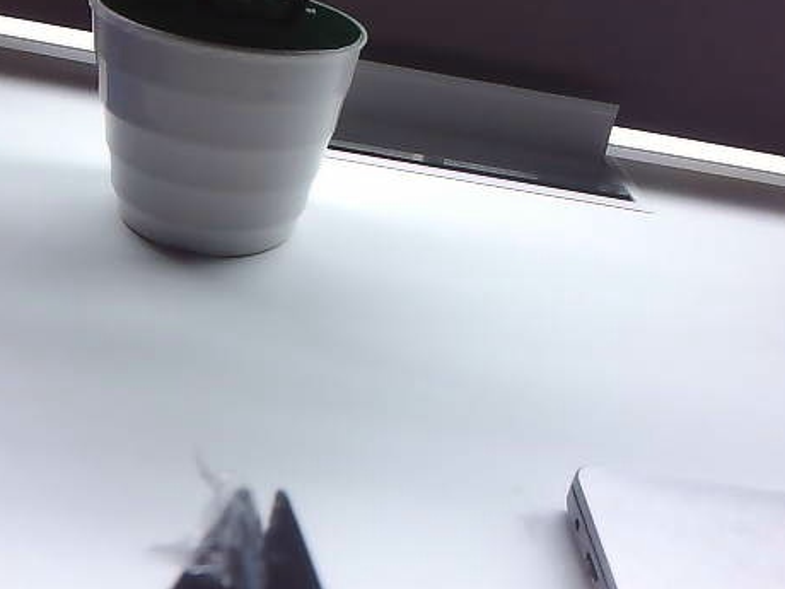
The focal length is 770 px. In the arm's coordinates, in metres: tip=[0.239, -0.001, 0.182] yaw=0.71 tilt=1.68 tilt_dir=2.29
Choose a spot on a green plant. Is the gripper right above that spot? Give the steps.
Green plant: pixel (220, 116)
Where the gripper would land: below the image
Error right in the image ≈ -0.043 m
Error up in the image ≈ 0.306 m
Image right, in the arm's axes = (cos(yaw), sin(yaw)) = (cos(0.71), sin(0.71)) = (0.758, 0.652)
Image up, in the arm's axes = (-sin(yaw), cos(yaw)) = (-0.652, 0.758)
Move = error right × image right + error up × image up = -0.043 × (0.758, 0.652) + 0.306 × (-0.652, 0.758) = (-0.232, 0.204) m
Target = tip + move = (0.239, -0.001) + (-0.232, 0.204) = (0.007, 0.203) m
Length of the move = √((-0.232)² + 0.204²) = 0.309 m
Lined up (within 0.02 m)? 0.309 ≥ 0.02, so no
